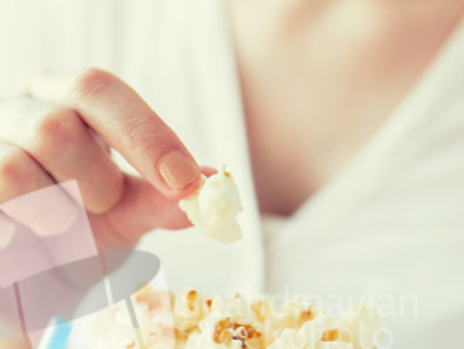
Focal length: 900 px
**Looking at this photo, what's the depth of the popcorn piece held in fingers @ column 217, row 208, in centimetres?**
Close to 27.3 cm.

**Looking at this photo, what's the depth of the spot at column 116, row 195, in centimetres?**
Close to 33.0 cm.

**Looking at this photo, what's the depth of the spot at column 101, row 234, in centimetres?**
Close to 34.1 cm.

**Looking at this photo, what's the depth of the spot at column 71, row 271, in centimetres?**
Close to 34.2 cm.

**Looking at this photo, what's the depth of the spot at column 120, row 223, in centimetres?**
Close to 34.1 cm.

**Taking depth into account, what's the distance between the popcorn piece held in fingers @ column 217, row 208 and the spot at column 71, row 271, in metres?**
Around 0.088 m, point to point.

